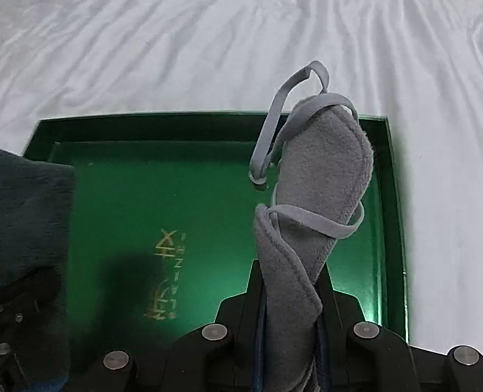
Tell me if the grey sleep mask @ column 325, row 163 is farther away than point column 475, row 91. Answer yes or no.
no
Say the depth of point column 154, row 371. Use metres. Reply in plain English.
The depth of point column 154, row 371 is 0.074 m.
What's the depth to point column 369, row 300 in metres? Reply in plain English.
The estimated depth of point column 369, row 300 from the camera is 0.198 m.
What's the camera depth reading for point column 336, row 203 in metres? Reply in plain English.
The distance from the camera to point column 336, row 203 is 0.095 m.
Is point column 218, row 340 less than 0.05 m from the camera? Answer yes or no.
no
